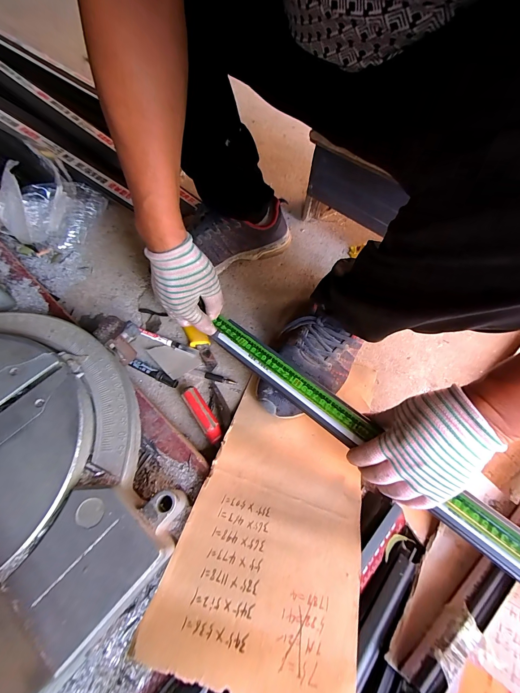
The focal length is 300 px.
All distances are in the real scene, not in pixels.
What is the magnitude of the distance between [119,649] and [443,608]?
34.1cm

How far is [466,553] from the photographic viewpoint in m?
0.357

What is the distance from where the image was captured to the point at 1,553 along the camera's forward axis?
267 mm

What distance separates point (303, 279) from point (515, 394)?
389 millimetres

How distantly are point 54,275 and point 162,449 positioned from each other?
16.09 inches

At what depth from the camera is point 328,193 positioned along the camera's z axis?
1.846 feet

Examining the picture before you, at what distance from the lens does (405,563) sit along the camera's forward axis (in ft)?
1.111

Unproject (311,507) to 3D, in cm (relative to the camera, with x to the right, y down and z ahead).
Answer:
(6.1, 19.1, 35.4)

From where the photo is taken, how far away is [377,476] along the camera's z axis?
32.9 centimetres

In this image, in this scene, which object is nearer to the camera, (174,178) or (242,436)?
(174,178)

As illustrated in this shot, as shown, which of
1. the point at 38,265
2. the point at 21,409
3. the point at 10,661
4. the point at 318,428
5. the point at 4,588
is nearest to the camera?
the point at 10,661

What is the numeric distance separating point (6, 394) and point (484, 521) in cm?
54.3

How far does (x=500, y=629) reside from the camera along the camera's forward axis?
320 mm

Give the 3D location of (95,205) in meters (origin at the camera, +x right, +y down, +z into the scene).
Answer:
(-0.324, -0.279, 0.590)

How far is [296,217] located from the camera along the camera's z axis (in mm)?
689

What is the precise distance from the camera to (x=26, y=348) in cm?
36.0

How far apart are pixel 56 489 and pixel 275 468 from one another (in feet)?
0.783

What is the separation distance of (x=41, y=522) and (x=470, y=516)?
43.5cm

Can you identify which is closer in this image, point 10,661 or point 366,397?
point 10,661

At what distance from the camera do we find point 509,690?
292 mm

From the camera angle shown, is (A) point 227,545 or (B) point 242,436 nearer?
(A) point 227,545

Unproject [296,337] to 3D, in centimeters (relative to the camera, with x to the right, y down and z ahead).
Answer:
(5.4, -1.3, 43.9)

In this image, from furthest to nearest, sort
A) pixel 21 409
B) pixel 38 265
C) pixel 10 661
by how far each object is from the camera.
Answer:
pixel 38 265, pixel 21 409, pixel 10 661
